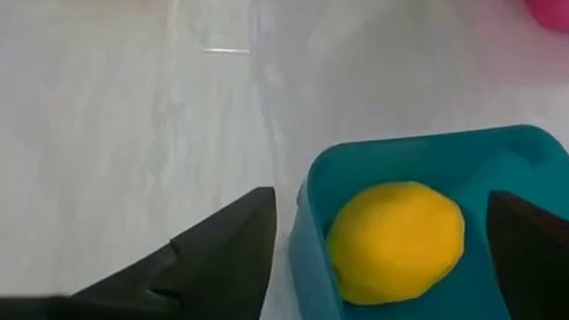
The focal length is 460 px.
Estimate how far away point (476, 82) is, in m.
0.314
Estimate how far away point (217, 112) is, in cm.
24.0
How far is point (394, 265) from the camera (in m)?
0.176
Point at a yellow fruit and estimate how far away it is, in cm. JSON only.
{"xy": [398, 230], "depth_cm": 18.0}
